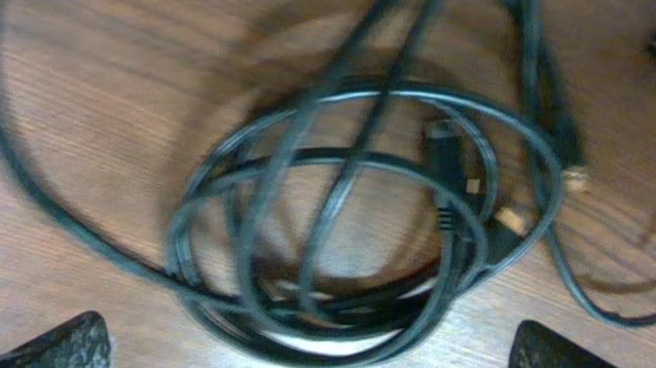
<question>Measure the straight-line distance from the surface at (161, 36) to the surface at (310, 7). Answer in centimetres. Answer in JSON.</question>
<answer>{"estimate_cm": 5.2}</answer>
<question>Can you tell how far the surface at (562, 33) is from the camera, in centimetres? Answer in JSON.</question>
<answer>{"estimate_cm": 18.4}</answer>
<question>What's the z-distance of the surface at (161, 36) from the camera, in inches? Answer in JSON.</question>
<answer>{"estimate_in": 5.9}</answer>
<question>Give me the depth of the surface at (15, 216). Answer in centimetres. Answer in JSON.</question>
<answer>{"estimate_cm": 16.1}</answer>
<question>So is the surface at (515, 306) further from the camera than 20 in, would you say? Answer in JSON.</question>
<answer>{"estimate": false}</answer>
